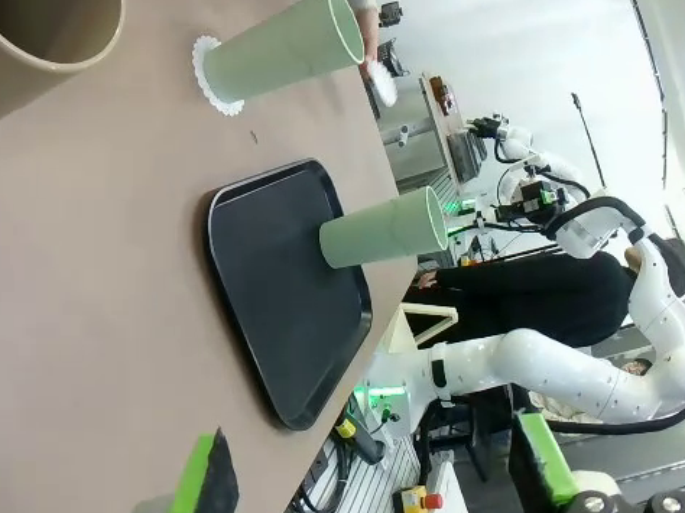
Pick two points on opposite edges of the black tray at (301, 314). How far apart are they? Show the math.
Physical size ≈ 26.3 cm
Opposite edges: (255, 176), (329, 395)
Apparent size = √((329 - 255)² + (395 - 176)²) = 231 px
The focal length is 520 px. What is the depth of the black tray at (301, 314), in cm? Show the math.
Distance from the camera = focal length · physical size / apparent size = 520 · 26.3 / 231 = 59.2 cm
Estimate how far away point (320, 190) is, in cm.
73.0
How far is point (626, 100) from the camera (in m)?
2.919
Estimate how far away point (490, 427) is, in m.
3.099
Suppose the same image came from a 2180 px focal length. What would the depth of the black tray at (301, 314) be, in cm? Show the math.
Distance from the camera = focal length · physical size / apparent size = 2180 · 26.3 / 231 = 248.2 cm
